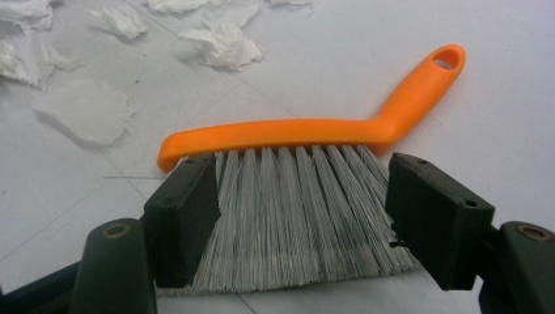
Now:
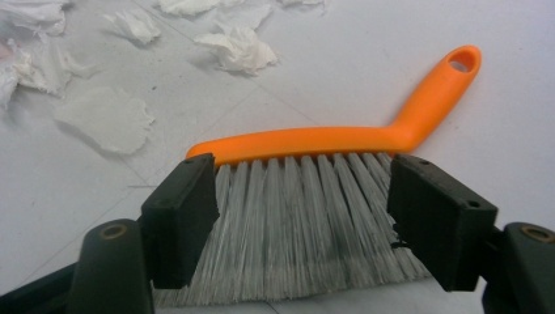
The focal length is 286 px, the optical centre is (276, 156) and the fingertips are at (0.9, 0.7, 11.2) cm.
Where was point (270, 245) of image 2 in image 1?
[242, 235]
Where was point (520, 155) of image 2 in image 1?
[504, 152]
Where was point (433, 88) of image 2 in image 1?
[416, 84]
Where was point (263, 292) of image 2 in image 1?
[232, 283]
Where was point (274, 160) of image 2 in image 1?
[250, 150]
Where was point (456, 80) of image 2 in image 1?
[439, 77]
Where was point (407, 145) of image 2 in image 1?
[388, 139]
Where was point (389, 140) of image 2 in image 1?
[370, 133]
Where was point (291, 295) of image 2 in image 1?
[261, 286]
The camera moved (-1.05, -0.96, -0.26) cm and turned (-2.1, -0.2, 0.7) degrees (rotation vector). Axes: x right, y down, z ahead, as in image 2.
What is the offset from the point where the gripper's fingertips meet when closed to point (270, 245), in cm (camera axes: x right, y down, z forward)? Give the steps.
Same point in image 1: (242, 235)
Lens distortion: small
With the camera's turn undone = (242, 235) rotated by (2.1, 0.2, -0.7) degrees = (244, 224)
Shift in x = 244 - 270 = -26 px
Pixels from centre = 244 - 276 = -32 px
Depth = (focal length * move right - pixels from centre * move ahead) / shift = (286 * (-1.05) - (-32) * (-0.26)) / (-26) = (-300.3 - 8.32) / (-26) = -308.62 / (-26) = 11.9 cm
Right of the camera = (x - centre x) * depth / focal length = (270 - 276) * 11.9 / 286 = -0.2 cm
Down from the camera = (y - centre y) * depth / focal length = (245 - 156) * 11.9 / 286 = 3.7 cm
From the fingertips = (right, down, depth) - fingertips = (-0.2, 3.7, 11.9) - (0.9, 0.7, 11.2) = (-1.1, 3.0, 0.7) cm
Between the fingers? no
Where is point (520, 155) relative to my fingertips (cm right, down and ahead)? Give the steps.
Same point in image 1: (504, 152)
Lens distortion: small
With the camera's turn undone = (504, 152) rotated by (2.1, 0.2, -0.7) degrees = (506, 139)
Shift in y = 139 - 155 = -16 px
Pixels from centre = 139 - 156 = -17 px
Depth = (focal length * move down - pixels from centre * move ahead) / shift = (286 * (-0.96) - (-17) * (-0.26)) / (-16) = (-274.56 - 4.42) / (-16) = -278.98 / (-16) = 17.4 cm
Right of the camera: about 15.0 cm
Down from the camera: about -0.1 cm
From the fingertips = (right, down, depth) - fingertips = (15.0, -0.1, 17.4) - (0.9, 0.7, 11.2) = (14.1, -0.8, 6.2) cm
Between the fingers? no
